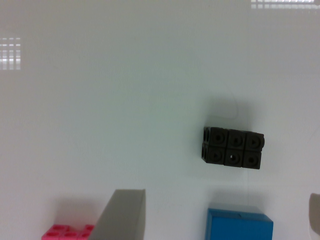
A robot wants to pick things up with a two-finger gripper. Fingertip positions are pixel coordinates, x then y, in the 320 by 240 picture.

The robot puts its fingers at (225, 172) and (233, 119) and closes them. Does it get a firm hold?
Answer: Yes

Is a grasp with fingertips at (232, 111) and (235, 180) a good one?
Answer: Yes

